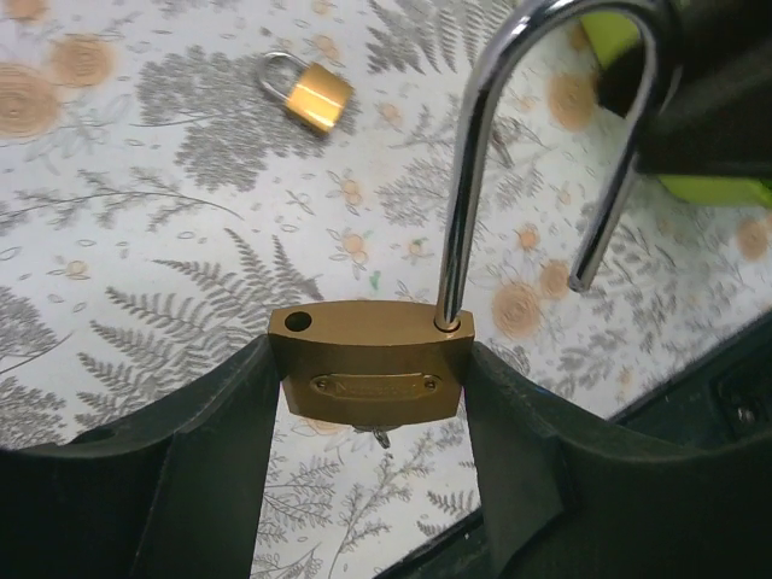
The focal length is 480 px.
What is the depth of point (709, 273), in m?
0.403
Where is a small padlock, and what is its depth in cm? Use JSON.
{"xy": [320, 95], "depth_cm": 28.9}
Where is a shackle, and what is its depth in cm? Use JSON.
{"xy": [532, 21], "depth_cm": 8.0}
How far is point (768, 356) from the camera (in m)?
0.411
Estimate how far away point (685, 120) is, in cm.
8.6
